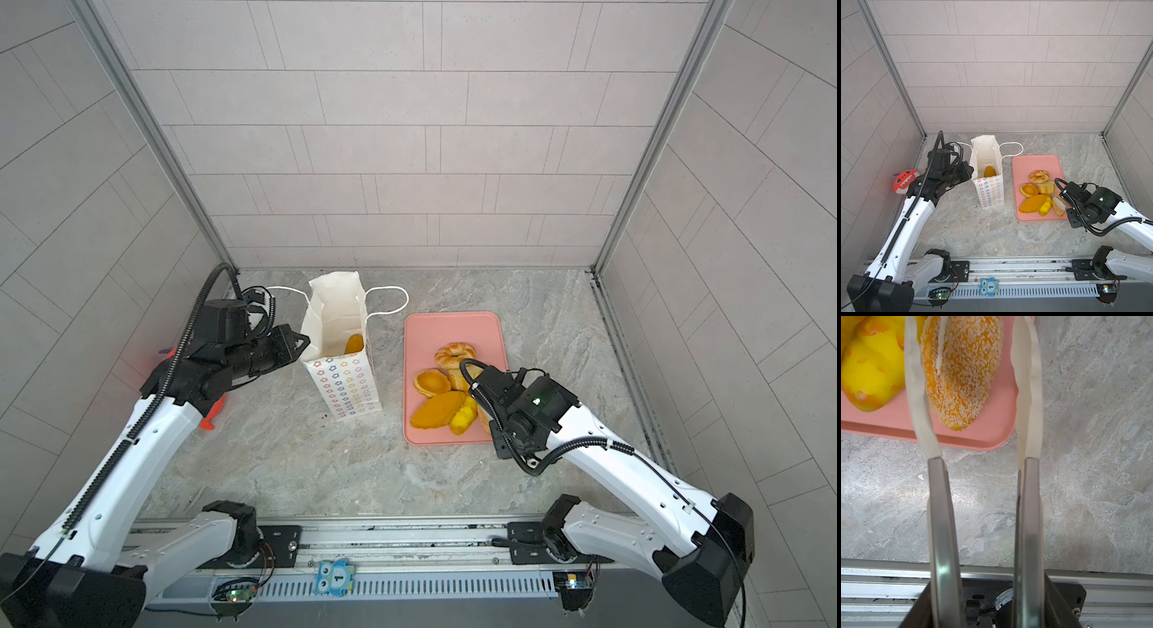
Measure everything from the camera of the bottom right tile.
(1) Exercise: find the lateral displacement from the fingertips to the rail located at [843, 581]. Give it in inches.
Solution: 6.6 inches to the left.
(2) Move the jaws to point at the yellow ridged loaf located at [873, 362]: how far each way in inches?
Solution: 3.4 inches to the left and 3.5 inches up.
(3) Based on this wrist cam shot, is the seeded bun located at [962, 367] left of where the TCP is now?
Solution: Yes.
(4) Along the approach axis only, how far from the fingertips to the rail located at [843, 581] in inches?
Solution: 3.4 inches.
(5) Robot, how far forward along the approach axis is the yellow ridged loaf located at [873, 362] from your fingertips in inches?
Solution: 4.2 inches.
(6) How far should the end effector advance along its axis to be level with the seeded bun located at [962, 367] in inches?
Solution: 4.0 inches.
